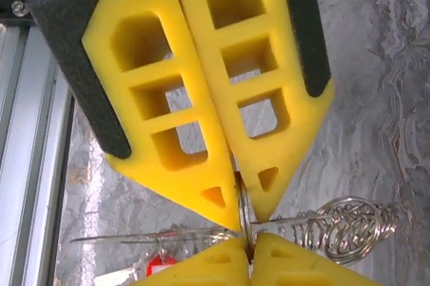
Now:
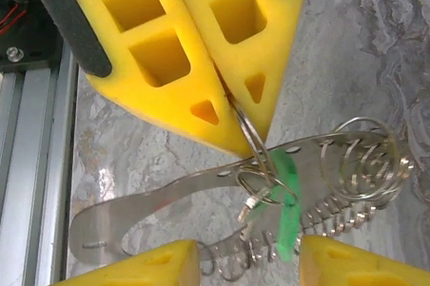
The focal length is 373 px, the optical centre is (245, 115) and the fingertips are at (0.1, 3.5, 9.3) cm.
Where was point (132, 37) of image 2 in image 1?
[155, 125]
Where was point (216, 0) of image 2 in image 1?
[244, 99]
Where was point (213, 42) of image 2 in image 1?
[232, 139]
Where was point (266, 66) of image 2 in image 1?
[282, 161]
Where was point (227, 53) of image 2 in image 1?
[246, 147]
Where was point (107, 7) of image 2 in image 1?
[133, 95]
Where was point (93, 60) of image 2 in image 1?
[113, 143]
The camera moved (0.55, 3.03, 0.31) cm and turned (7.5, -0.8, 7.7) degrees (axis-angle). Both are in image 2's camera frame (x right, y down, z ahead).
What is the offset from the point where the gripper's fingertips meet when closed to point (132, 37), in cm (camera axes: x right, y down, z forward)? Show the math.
Same point in image 1: (155, 125)
Lens distortion: small
Corrected for the turn = (155, 125) rotated by (-7.5, 0.8, -7.7) degrees = (165, 186)
Parallax in y = 186 - 37 = 149 px
Pixels from centre = 186 - 115 = 71 px
Depth = (focal length × move down - pixels from centre × move ahead) / parallax = (373 × 3.03 - 71 × 0.31) / 149 = (1130.19 - 22.01) / 149 = 1108.18 / 149 = 7.4 cm
Right of the camera = (x - centre x) × depth / focal length = (132 - 245) × 7.4 / 373 = -2.2 cm
Down from the camera = (y - centre y) × depth / focal length = (37 - 115) × 7.4 / 373 = -1.5 cm
Offset = (right, down, depth) - fingertips = (-2.2, -1.5, 7.4) - (0.1, 3.5, 9.3) = (-2.3, -5.0, -1.9) cm
Between the fingers? no
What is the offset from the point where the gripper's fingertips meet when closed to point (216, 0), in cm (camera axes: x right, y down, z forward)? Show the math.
Same point in image 1: (244, 99)
Lens distortion: small
Corrected for the turn = (244, 99) rotated by (-7.5, 0.8, -7.7) degrees = (250, 148)
Parallax in y = 148 - 0 = 148 px
Pixels from centre = 148 - 115 = 33 px
Depth = (focal length × move down - pixels from centre × move ahead) / parallax = (373 × 3.03 - 33 × 0.31) / 148 = (1130.19 - 10.23) / 148 = 1119.96 / 148 = 7.6 cm
Right of the camera = (x - centre x) × depth / focal length = (216 - 245) × 7.6 / 373 = -0.6 cm
Down from the camera = (y - centre y) × depth / focal length = (0 - 115) × 7.6 / 373 = -2.3 cm
Offset = (right, down, depth) - fingertips = (-0.6, -2.3, 7.6) - (0.1, 3.5, 9.3) = (-0.7, -5.8, -1.7) cm
Between the fingers? no
